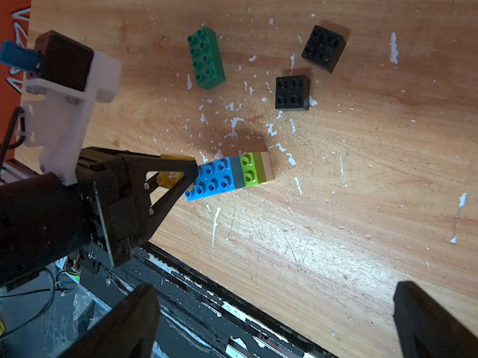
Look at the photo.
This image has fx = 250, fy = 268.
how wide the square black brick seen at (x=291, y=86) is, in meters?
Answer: roughly 0.035 meters
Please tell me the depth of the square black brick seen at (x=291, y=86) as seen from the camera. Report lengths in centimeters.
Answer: roughly 26.2 centimeters
